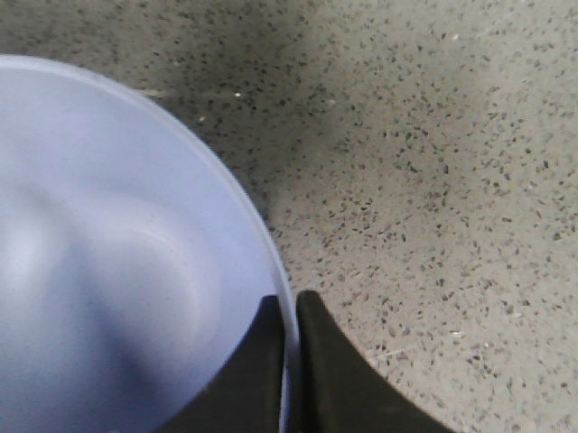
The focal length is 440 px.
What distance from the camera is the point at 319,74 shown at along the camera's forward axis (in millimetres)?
194

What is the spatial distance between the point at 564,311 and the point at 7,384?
8.00 inches

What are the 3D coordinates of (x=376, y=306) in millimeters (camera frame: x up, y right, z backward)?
(-41, 35, -184)

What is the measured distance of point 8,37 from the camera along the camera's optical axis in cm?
21.3

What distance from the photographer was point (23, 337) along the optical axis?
0.489ft

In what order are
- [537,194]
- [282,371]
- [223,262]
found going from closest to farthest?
[282,371] < [223,262] < [537,194]

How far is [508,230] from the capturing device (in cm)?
18.0

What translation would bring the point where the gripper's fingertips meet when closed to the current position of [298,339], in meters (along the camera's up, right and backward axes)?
(0.002, 0.001, 0.017)

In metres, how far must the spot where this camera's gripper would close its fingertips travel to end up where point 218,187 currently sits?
0.046

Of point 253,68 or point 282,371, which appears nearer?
point 282,371

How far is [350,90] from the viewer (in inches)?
7.55

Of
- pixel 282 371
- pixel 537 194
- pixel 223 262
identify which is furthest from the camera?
pixel 537 194

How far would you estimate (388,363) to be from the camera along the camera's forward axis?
181 millimetres

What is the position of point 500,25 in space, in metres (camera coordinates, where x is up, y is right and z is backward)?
(0.076, 0.087, -0.187)

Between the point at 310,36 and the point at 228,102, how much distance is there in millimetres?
46

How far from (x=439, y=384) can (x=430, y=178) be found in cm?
8.4

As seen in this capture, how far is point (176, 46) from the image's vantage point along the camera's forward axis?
0.202 metres

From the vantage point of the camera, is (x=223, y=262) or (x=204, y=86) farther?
(x=204, y=86)

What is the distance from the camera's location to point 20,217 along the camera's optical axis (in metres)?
0.148

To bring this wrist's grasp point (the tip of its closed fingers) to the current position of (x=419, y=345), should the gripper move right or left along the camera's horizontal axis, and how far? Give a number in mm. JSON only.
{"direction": "right", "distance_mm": 51}

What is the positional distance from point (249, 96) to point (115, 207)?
0.080m

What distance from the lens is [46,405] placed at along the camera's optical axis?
14.6 cm

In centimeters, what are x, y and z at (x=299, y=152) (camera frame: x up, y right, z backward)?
(2.4, 0.3, -19.2)

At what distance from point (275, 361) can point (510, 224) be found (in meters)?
0.136

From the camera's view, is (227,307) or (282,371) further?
(227,307)

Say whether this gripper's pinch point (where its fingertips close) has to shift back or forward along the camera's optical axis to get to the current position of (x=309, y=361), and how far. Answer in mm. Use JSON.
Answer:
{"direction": "back", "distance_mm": 34}

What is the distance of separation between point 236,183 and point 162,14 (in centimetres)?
11.9
